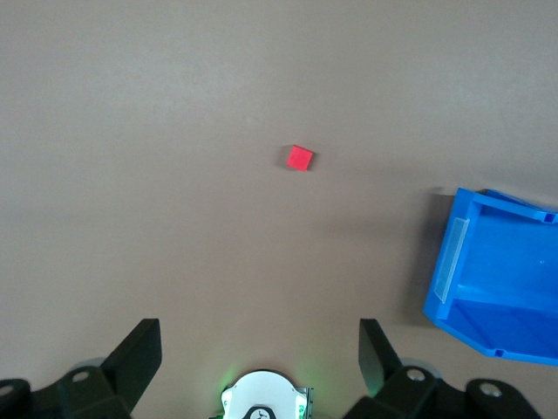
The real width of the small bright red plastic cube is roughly 3.8 cm.
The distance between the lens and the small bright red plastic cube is 59.5 cm.
